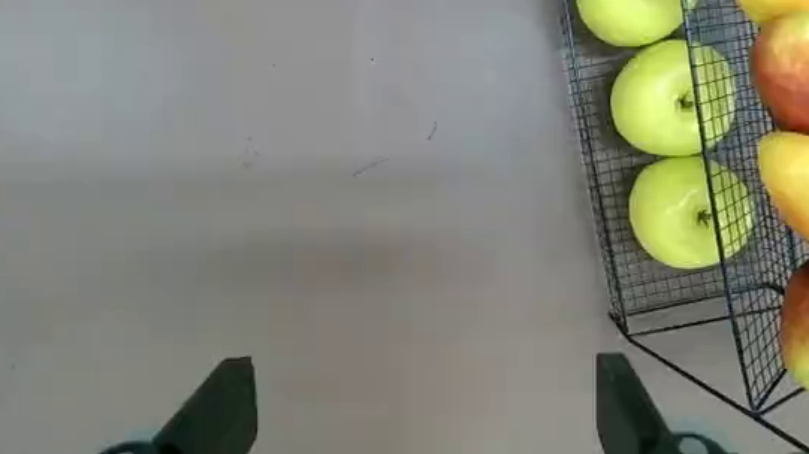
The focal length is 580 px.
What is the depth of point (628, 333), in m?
0.608
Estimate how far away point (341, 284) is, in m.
0.620
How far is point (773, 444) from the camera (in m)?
0.641
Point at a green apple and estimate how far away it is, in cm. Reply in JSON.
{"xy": [655, 108], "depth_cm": 50.8}
